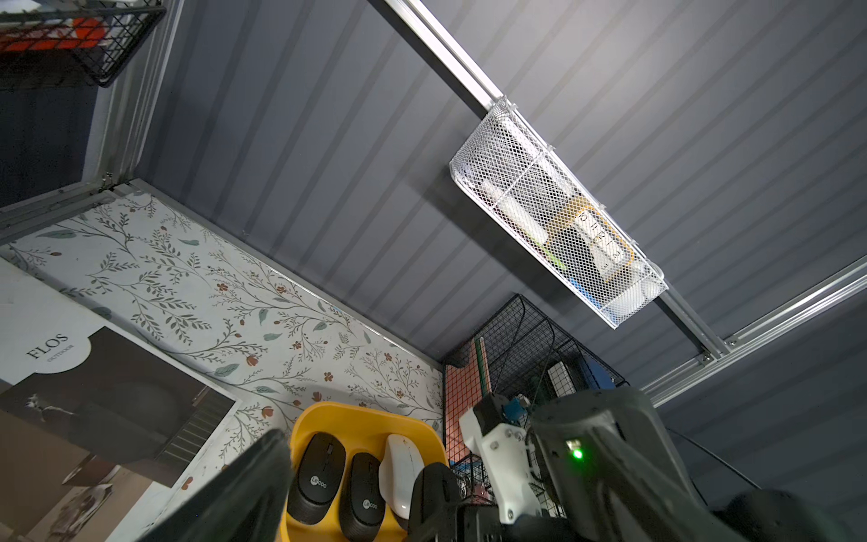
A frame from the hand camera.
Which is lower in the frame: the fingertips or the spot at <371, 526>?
the spot at <371, 526>
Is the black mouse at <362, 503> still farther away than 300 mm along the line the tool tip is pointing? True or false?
false
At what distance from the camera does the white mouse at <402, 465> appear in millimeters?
418 mm
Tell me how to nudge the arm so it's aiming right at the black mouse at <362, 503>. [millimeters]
87 mm left / 325 mm down
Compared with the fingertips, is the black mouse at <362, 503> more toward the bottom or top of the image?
bottom
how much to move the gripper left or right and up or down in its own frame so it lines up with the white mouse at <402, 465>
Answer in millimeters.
42 mm left / 325 mm down
